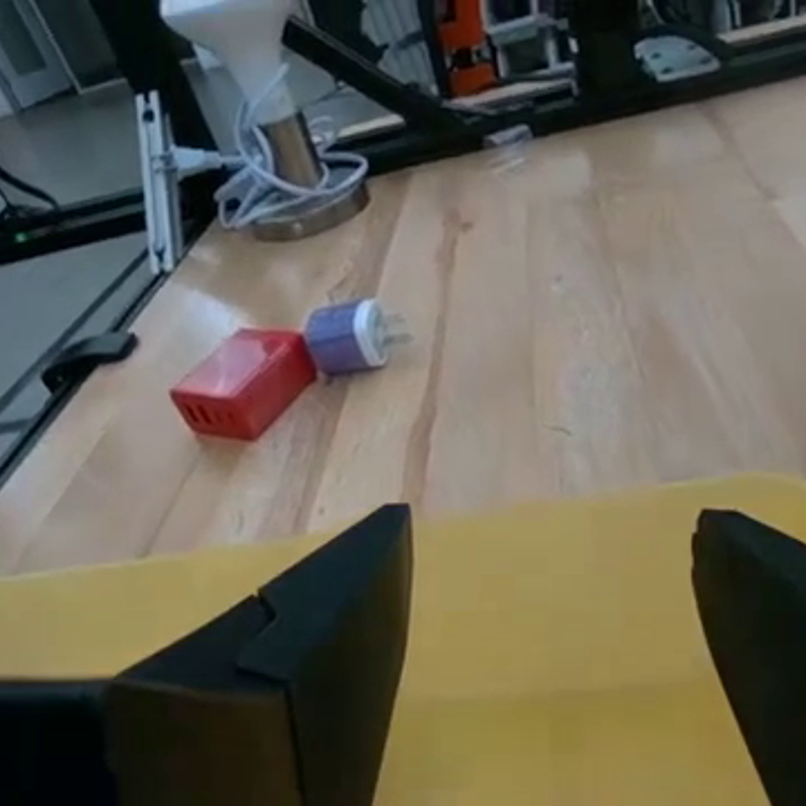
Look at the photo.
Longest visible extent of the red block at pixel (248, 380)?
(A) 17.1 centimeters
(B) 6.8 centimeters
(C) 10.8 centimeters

B

